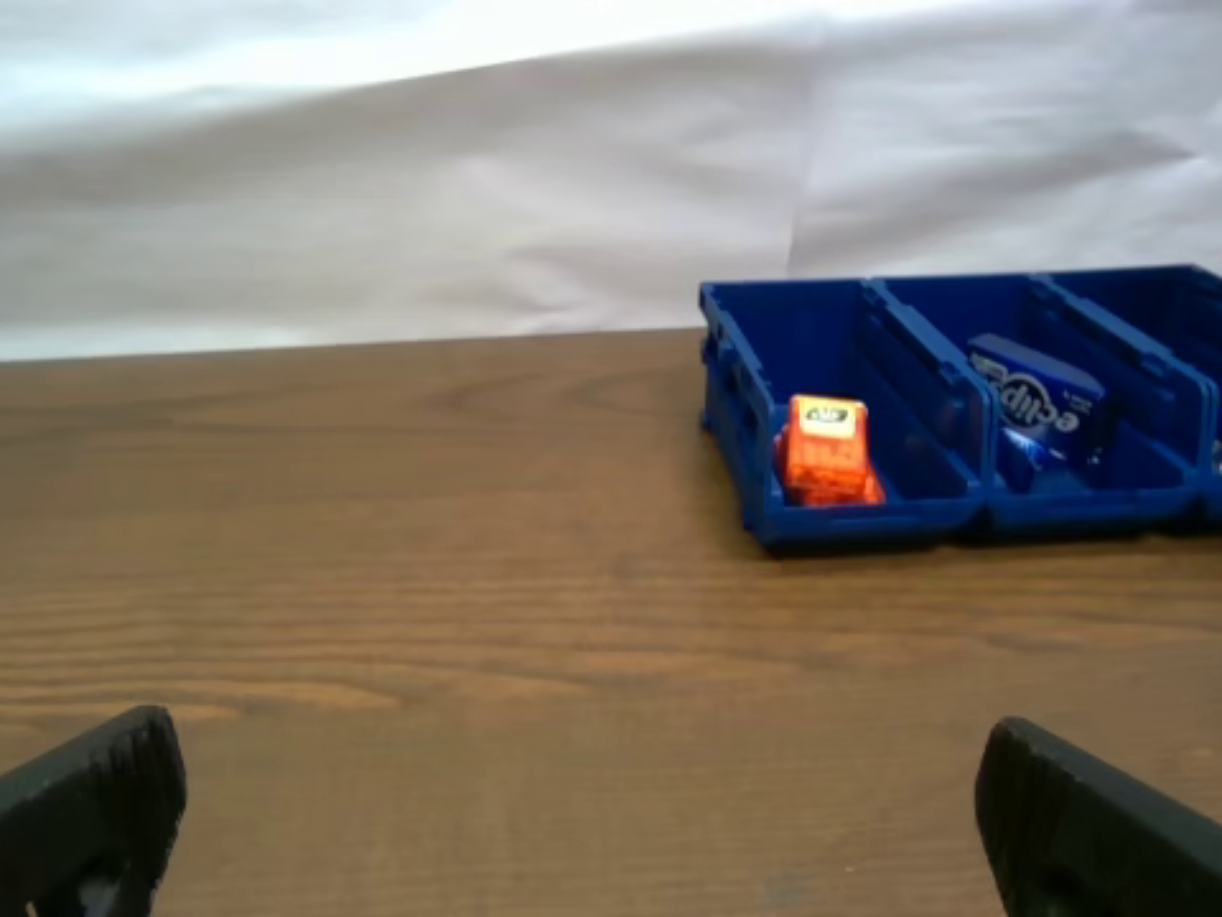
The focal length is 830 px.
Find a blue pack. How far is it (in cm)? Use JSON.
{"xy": [1052, 396], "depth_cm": 41.7}
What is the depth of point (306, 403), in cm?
53.7
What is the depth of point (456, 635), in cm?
35.2
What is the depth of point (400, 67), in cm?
51.7
